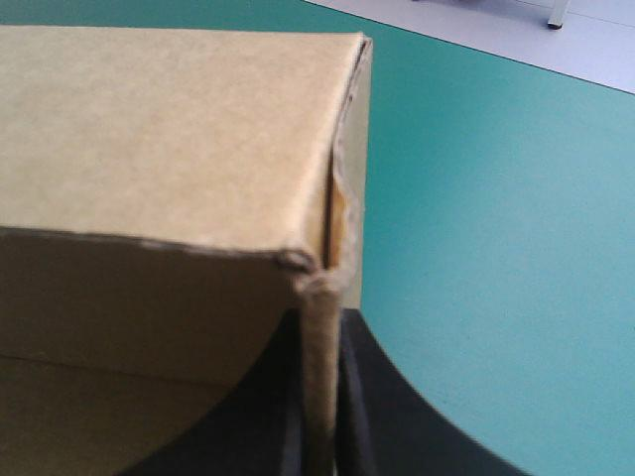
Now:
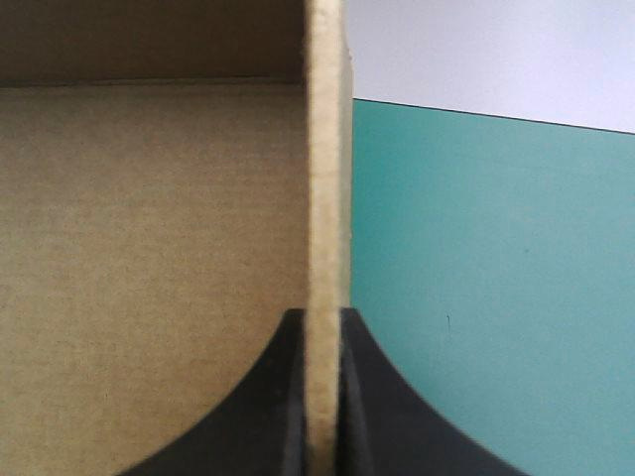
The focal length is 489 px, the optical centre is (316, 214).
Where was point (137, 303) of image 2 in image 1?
out of view
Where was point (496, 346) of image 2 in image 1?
out of view
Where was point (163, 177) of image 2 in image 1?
out of view
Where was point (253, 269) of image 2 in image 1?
out of view
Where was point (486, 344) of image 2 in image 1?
out of view
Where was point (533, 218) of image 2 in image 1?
out of view
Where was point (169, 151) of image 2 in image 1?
out of view
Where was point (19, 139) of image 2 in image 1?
out of view
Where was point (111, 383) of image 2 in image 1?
out of view
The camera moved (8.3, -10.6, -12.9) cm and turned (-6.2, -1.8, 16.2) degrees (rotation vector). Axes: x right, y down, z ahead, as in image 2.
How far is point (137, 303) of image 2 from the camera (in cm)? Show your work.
In image 1: out of view, so can't triangulate
Depth by eye ≈ 18.4 cm
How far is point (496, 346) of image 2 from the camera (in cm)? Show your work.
In image 1: out of view, so can't triangulate
Depth by eye ≈ 38.5 cm
